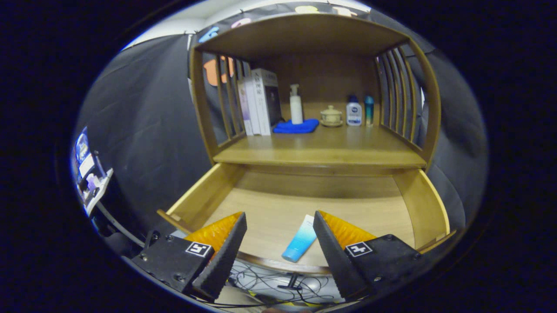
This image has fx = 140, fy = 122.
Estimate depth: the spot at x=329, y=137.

Approx. 14.7 inches.

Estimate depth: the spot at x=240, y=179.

Approx. 16.5 inches.

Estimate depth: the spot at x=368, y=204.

Approx. 9.8 inches.

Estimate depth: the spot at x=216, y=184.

Approx. 12.3 inches.

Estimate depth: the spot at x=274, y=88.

Approx. 18.2 inches.

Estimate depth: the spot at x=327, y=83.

Approx. 17.4 inches.

